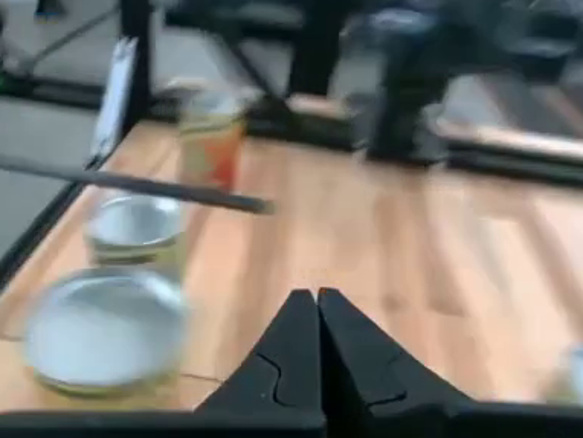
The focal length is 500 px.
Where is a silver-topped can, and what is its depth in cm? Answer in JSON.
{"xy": [133, 232], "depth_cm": 33.5}
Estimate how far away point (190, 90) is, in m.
0.744
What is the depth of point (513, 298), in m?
0.474
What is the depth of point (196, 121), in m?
0.508
